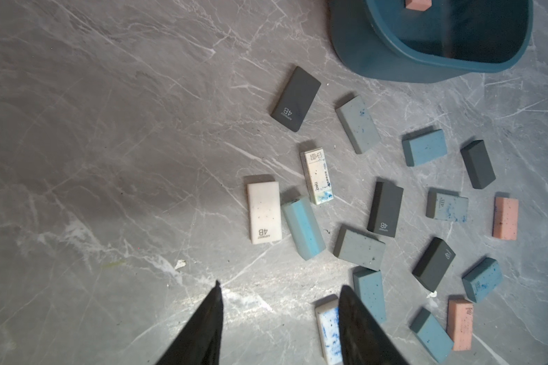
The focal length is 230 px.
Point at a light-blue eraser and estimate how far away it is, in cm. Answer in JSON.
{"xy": [303, 231], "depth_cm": 18.6}
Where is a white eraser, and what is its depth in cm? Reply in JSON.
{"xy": [263, 213], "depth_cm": 18.1}
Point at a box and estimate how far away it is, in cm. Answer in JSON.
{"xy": [390, 59], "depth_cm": 16.8}
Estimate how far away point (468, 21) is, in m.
0.229
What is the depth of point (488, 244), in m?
0.266
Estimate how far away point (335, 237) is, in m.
0.210
